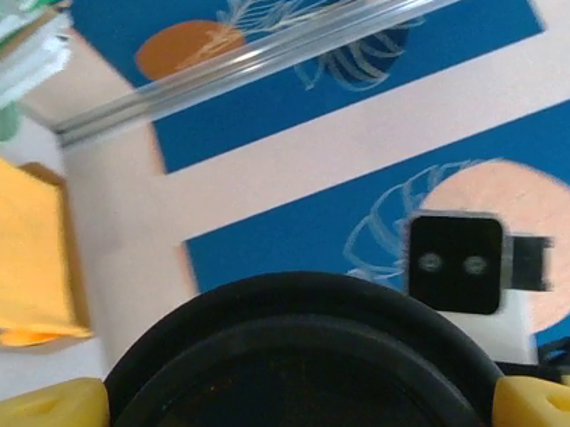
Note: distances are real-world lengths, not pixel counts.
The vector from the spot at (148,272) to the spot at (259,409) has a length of 30.4 inches.
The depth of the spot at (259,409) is 3.4 inches.
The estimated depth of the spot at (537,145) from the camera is 30.2 inches.
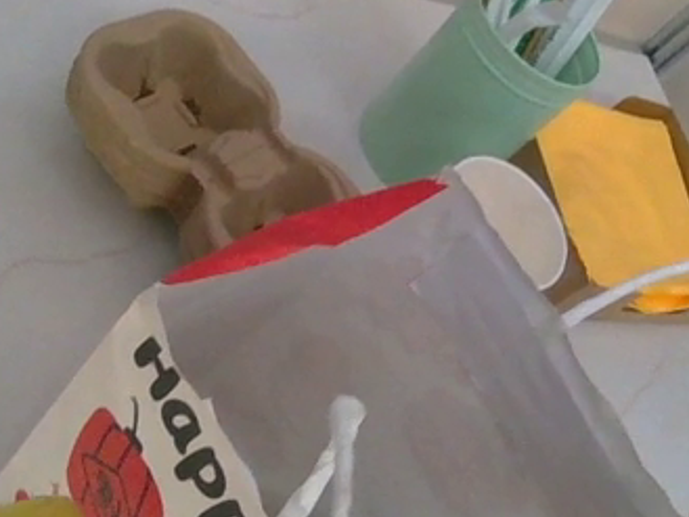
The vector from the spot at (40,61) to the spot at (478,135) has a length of 11.5 inches.
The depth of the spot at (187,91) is 20.2 inches.
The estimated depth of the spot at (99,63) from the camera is 17.9 inches.
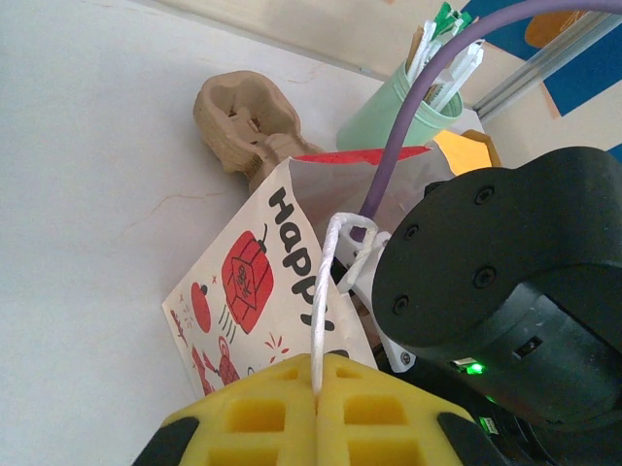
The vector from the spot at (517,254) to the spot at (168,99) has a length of 18.7 inches.
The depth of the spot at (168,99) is 18.5 inches.
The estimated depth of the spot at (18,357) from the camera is 11.7 inches.
